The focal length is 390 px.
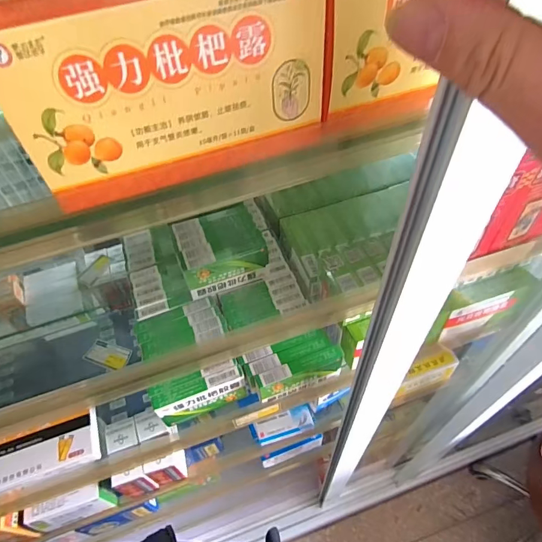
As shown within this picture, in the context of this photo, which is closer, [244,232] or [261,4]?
[261,4]

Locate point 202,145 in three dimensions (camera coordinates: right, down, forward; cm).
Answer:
(-3.9, -7.0, 22.6)

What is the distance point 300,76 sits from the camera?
0.720ft

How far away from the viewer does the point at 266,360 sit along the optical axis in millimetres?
531

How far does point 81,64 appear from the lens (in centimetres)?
18.0

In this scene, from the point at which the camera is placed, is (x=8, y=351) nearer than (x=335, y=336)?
No

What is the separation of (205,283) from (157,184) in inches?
13.63

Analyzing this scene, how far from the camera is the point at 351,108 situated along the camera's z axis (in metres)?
0.251

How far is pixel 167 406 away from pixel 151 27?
439 millimetres

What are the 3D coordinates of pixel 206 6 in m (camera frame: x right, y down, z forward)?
(-0.029, -0.117, 0.183)

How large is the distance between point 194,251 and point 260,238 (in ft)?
0.320

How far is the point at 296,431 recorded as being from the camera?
0.705 meters

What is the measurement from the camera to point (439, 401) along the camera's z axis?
99.0 cm

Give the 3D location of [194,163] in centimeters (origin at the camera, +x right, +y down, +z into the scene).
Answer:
(-4.5, -6.2, 23.3)

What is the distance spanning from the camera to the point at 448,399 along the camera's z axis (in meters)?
0.975

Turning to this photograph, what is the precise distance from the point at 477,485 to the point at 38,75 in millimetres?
1608

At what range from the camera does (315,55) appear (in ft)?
0.706

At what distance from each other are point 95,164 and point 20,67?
2.02 inches

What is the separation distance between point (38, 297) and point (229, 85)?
81.2 cm

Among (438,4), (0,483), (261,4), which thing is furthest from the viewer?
(0,483)

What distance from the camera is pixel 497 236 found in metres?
0.419

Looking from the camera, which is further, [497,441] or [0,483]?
[497,441]

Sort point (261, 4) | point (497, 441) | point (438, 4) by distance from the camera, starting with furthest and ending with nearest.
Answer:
point (497, 441) > point (261, 4) > point (438, 4)
